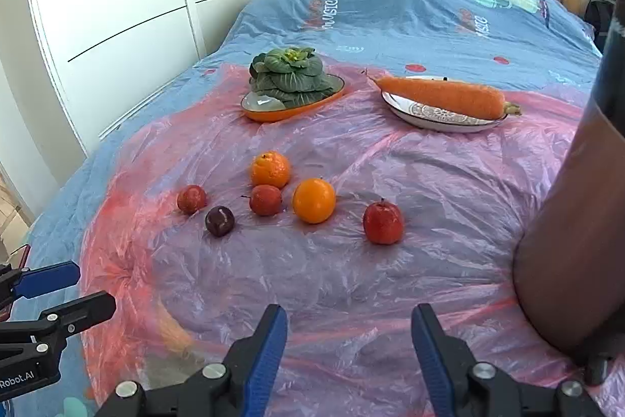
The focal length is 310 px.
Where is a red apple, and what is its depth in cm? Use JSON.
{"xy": [383, 225], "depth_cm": 24.7}
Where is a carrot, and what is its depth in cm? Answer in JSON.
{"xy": [473, 100], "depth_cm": 36.4}
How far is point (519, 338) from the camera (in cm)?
18.9
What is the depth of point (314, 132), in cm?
37.6
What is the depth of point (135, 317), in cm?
22.0
